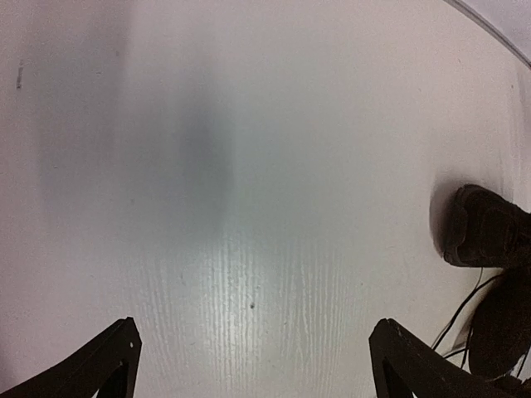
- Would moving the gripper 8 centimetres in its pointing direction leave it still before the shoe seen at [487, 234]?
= Yes.
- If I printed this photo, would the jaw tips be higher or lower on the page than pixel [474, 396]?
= Higher.
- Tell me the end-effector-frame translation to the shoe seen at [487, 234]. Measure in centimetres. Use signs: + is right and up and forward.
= 24.9, -5.4, 13.3
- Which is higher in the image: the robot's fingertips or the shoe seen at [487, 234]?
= The shoe seen at [487, 234].
